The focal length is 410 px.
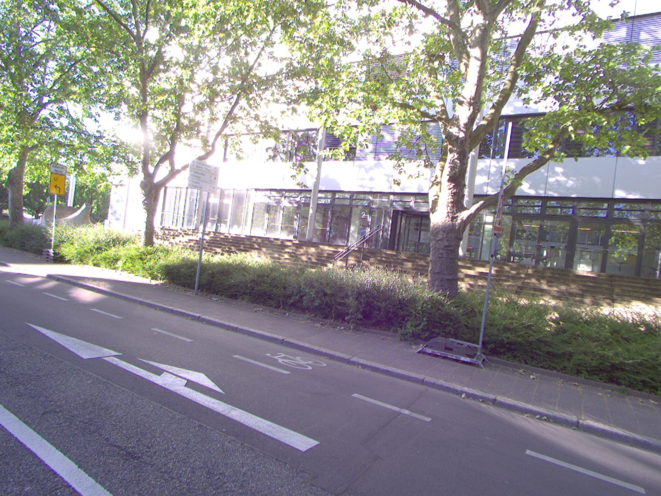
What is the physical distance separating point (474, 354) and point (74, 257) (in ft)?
45.9

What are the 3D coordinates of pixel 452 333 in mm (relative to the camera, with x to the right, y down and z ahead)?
(2373, 1604, 7973)

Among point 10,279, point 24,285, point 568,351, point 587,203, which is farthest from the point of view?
point 587,203

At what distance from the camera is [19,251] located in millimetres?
16977

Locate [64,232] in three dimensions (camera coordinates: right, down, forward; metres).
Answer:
(-10.63, -0.57, 15.96)

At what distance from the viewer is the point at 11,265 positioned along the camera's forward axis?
1295 centimetres

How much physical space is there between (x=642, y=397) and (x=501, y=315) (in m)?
2.56

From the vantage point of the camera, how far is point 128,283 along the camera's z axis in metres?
11.9

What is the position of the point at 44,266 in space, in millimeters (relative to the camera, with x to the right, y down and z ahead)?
(-9710, 612, 13540)

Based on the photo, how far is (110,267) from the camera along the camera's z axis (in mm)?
13649

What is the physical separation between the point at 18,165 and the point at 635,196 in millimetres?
27159

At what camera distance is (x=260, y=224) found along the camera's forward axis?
28415 mm

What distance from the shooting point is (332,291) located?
375 inches

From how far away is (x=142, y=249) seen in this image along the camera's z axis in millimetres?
13328

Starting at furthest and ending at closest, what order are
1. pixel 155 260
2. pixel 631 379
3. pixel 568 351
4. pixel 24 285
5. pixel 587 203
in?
pixel 587 203 → pixel 155 260 → pixel 24 285 → pixel 568 351 → pixel 631 379

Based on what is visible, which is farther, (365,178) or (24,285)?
(365,178)

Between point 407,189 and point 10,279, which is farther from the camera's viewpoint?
point 407,189

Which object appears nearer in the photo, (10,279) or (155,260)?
(10,279)

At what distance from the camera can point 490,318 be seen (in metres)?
8.03

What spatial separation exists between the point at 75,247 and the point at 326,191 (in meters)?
14.2

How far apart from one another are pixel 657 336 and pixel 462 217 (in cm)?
401

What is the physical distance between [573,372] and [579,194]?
1384 cm

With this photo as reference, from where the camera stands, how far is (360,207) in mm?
23719
